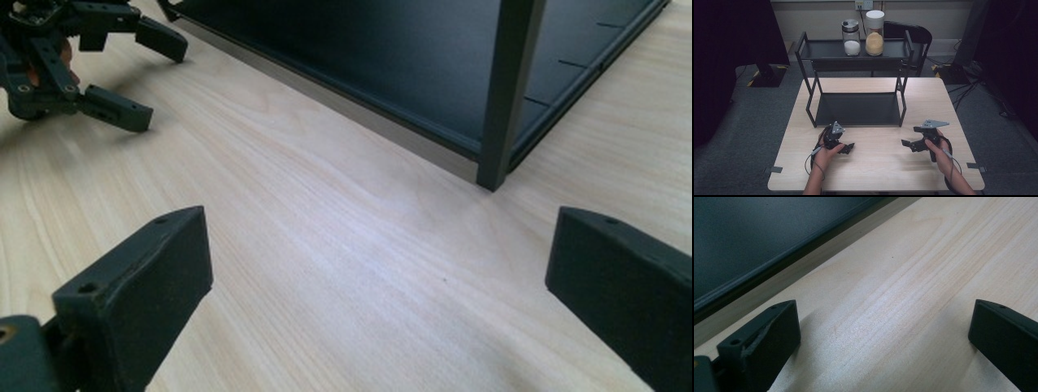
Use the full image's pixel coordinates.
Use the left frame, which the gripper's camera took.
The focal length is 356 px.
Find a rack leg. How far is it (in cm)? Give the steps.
Pixel: (505, 90)
Opposite edges: (489, 89), (523, 96)
Size in the image = √((523 - 489)² + (96 - 89)²) = 35 px
Real size ≈ 1.2 cm
Depth = focal length · real size / size in the image = 356 · 1.2 / 35 = 12.2 cm
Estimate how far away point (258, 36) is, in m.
0.273
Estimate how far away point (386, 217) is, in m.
0.157
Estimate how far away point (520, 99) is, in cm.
12.2
